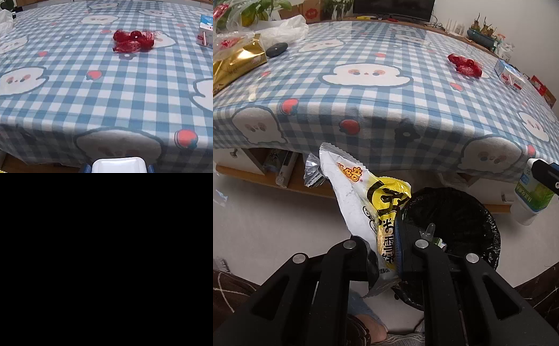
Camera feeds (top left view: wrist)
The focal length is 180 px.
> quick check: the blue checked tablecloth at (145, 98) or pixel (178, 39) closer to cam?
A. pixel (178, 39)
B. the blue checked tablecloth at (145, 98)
B.
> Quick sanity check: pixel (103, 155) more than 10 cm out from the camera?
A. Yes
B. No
A.
